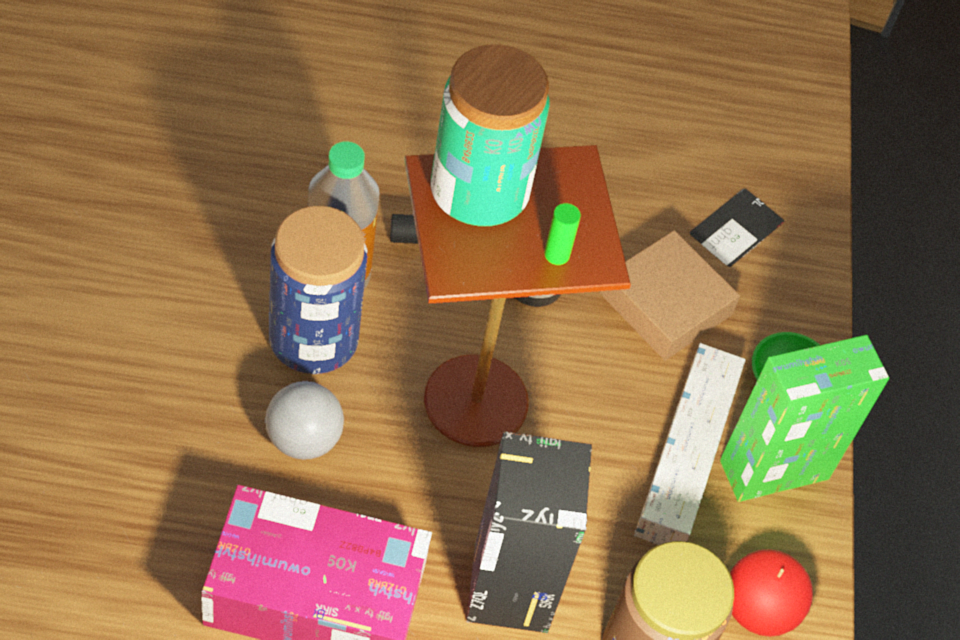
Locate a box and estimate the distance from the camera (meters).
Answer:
(690, 447), 1.540 meters

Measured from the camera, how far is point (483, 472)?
154.4cm

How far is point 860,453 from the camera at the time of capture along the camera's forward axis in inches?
95.25

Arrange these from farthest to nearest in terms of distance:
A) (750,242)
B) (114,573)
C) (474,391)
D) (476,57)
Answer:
(750,242) → (474,391) → (114,573) → (476,57)

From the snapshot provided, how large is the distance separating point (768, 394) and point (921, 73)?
152.3cm

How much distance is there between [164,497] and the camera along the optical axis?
58.92 inches

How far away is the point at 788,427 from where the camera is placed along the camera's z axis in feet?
4.767

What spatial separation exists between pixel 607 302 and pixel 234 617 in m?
0.476

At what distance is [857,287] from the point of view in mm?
2574

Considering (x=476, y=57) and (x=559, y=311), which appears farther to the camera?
(x=559, y=311)

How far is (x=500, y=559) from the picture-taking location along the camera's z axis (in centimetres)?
136.1

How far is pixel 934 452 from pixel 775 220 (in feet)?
2.710

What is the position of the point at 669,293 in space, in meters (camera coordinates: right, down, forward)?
(0.175, -0.024, 1.630)

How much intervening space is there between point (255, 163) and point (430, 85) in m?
0.203

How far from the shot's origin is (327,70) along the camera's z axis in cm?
177.5

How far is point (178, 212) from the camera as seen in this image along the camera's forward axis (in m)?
1.659

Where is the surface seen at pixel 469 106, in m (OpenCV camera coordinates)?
(-0.007, -0.150, 1.238)

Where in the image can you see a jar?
(674,596)

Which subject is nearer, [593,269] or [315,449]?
[593,269]
